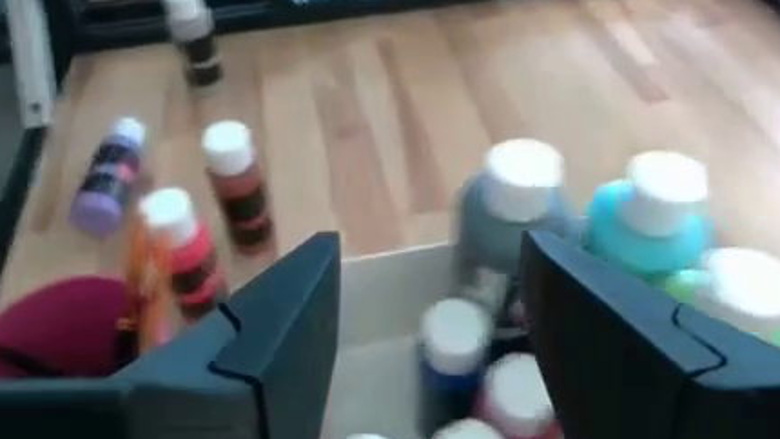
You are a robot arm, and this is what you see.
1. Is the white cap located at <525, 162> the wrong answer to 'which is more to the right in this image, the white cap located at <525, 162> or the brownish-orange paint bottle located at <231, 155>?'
no
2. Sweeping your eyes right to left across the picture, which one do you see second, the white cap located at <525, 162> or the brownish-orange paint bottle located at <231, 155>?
the brownish-orange paint bottle
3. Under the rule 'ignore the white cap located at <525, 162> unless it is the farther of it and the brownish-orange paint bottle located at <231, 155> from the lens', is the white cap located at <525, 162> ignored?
yes
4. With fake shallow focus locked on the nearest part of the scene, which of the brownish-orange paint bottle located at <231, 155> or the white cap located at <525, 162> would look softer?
the brownish-orange paint bottle
